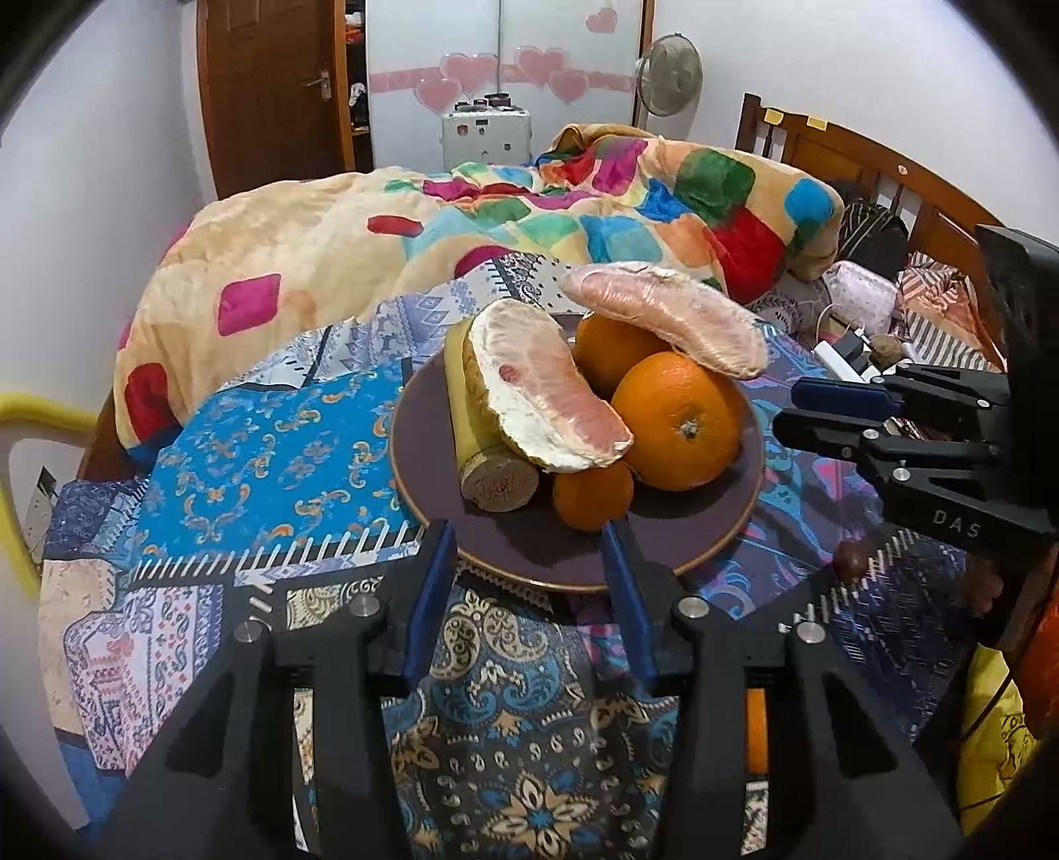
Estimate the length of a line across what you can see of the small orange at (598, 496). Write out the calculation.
True size ≈ 3.3 cm
Edge pixels: (554, 507), (633, 489)
Apparent size = √((633 - 554)² + (507 - 489)²) = 81 px
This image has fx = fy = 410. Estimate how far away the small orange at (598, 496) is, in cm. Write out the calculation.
Depth = focal length · true size / apparent size = 410 · 3.3 / 81 = 16.7 cm
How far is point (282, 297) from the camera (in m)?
0.39
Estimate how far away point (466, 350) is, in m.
0.17
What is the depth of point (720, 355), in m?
0.15
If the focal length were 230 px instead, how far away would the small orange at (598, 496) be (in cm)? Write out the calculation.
Depth = focal length · true size / apparent size = 230 · 3.3 / 81 = 9.4 cm
